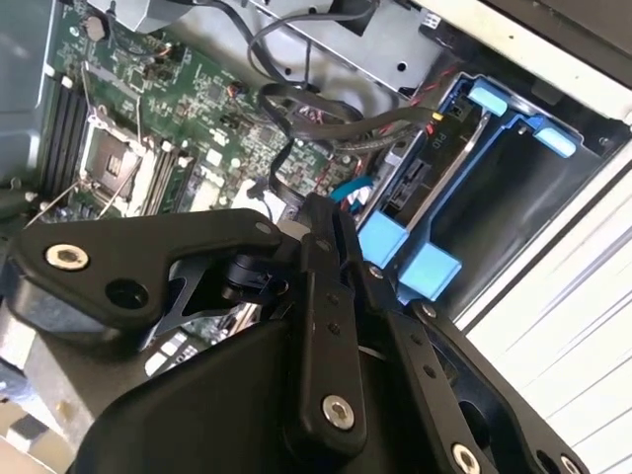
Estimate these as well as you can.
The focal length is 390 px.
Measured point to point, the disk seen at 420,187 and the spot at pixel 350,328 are 0.12m apart.
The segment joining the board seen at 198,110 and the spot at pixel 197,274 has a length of 0.29m.
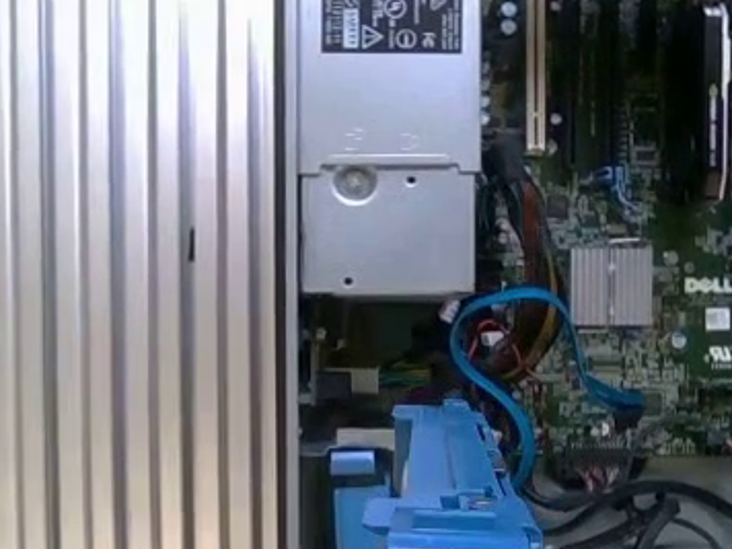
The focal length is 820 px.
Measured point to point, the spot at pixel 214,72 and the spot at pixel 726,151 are 0.27m apart.
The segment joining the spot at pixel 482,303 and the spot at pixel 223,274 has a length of 0.19m.
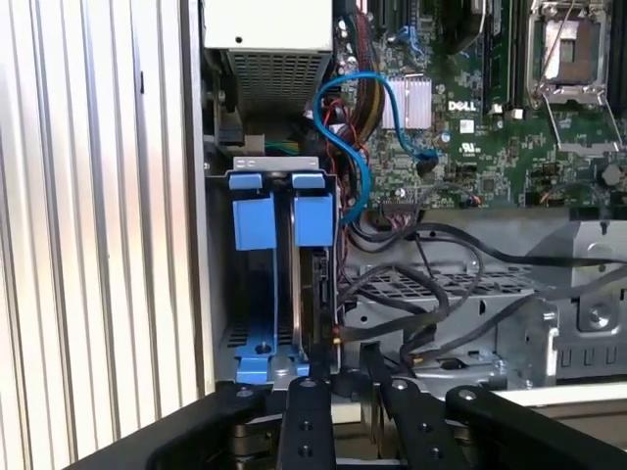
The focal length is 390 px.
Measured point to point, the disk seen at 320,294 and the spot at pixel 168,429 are 0.13m apart.
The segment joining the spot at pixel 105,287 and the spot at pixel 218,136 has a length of 0.21m.
